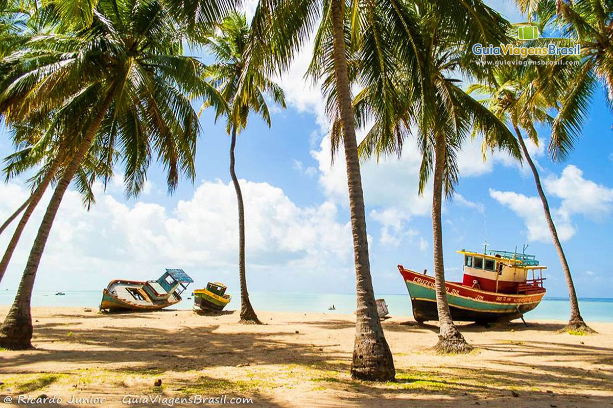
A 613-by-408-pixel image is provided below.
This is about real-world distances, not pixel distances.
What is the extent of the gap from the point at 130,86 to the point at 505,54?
401 inches

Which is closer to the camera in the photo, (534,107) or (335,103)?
(335,103)

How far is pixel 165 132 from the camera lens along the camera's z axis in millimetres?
13656

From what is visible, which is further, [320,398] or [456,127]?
[456,127]

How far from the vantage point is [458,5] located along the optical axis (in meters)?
8.16

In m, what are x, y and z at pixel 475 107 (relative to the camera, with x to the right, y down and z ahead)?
(5.25, -2.99, 11.89)

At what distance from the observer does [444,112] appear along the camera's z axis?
38.5 ft

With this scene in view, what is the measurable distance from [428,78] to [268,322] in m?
13.6

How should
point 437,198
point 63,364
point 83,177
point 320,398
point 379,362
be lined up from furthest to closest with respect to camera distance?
point 83,177 → point 437,198 → point 63,364 → point 379,362 → point 320,398

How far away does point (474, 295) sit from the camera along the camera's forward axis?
57.4 feet

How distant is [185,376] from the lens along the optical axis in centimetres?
695

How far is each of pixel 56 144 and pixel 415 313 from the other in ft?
54.6

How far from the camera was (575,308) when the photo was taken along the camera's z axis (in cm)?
1550

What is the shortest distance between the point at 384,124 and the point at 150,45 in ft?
28.4

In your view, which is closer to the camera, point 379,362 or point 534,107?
point 379,362

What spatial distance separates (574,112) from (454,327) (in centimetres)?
824

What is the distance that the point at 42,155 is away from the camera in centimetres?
1670

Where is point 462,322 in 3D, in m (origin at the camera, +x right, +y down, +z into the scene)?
(8.47, 6.47, 20.83)

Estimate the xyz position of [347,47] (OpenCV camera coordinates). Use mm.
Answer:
(1110, -4295, 10461)

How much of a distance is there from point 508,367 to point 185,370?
7.05m

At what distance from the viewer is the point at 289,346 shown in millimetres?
11156

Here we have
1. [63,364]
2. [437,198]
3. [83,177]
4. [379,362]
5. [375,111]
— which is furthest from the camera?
[83,177]

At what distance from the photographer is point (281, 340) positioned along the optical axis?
40.4ft
